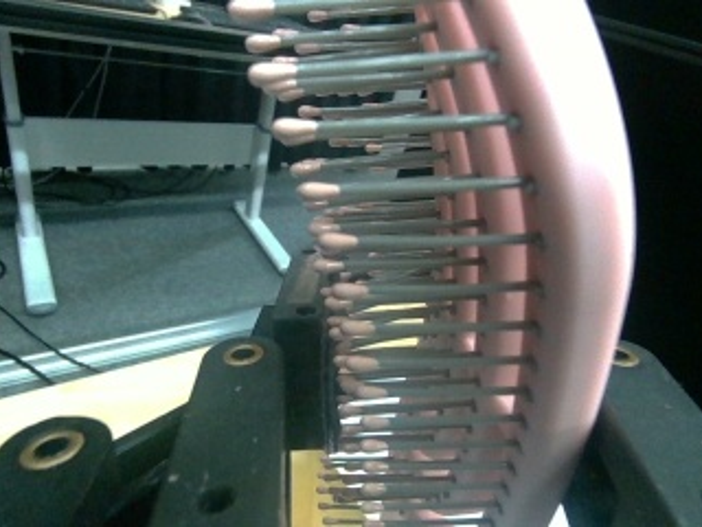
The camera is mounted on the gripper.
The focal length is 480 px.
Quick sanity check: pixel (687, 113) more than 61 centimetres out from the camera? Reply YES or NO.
YES

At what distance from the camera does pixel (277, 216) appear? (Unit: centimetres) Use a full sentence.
Pixel (277, 216) appears at a camera distance of 198.6 centimetres.

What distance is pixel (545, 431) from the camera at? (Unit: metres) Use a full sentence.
Measured from the camera, pixel (545, 431) is 0.065 metres away.

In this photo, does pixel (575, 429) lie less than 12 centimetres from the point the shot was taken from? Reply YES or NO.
YES

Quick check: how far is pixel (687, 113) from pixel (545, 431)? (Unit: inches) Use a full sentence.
Measured in 3D, the distance from pixel (687, 113) to pixel (545, 431) is 44.7 inches.

